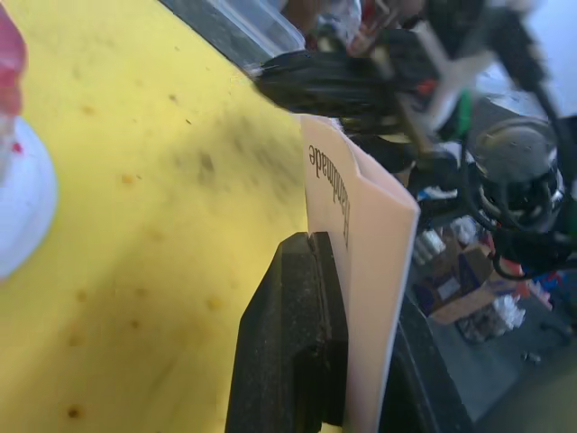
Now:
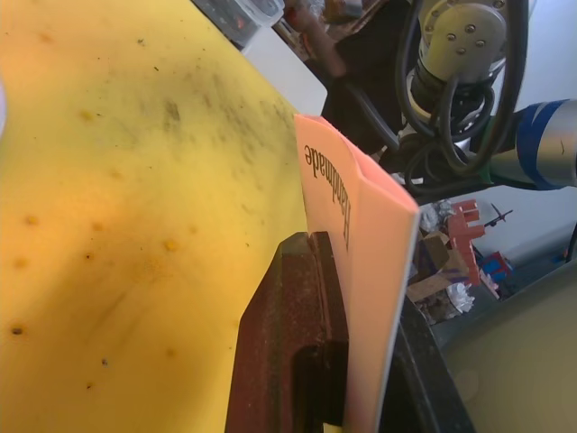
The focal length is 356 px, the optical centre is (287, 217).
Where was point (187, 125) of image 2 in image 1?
[220, 175]
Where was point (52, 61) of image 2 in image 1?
[94, 131]
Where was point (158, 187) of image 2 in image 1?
[197, 243]
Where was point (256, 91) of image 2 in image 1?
[284, 129]
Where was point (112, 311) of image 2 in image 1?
[161, 381]
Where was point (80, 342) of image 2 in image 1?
[133, 417]
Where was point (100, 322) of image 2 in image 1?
[151, 393]
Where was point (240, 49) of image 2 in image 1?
hidden
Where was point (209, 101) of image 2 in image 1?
[240, 146]
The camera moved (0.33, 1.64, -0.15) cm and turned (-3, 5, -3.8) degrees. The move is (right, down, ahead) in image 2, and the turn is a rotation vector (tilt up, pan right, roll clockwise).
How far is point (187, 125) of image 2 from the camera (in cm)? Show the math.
Match in image 1: (220, 175)
Lens distortion: small
Without the rotation = (220, 175) rotated by (3, -5, 3.8) degrees = (190, 149)
Disparity in y = 149 - 125 = 24 px
Pixels from centre = 149 - 217 = -68 px
Depth = (focal length × move down - pixels from centre × move ahead) / disparity = (356 × 1.64 - (-68) × (-0.15)) / 24 = (583.84 - 10.2) / 24 = 573.64 / 24 = 23.9 cm
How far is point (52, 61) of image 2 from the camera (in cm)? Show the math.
Match in image 1: (94, 131)
Lens distortion: small
Without the rotation = (94, 131) rotated by (3, -5, 3.8) degrees = (56, 91)
Disparity in y = 91 - 61 = 30 px
Pixels from centre = 91 - 217 = -126 px
Depth = (focal length × move down - pixels from centre × move ahead) / disparity = (356 × 1.64 - (-126) × (-0.15)) / 30 = (583.84 - 18.9) / 30 = 564.94 / 30 = 18.8 cm
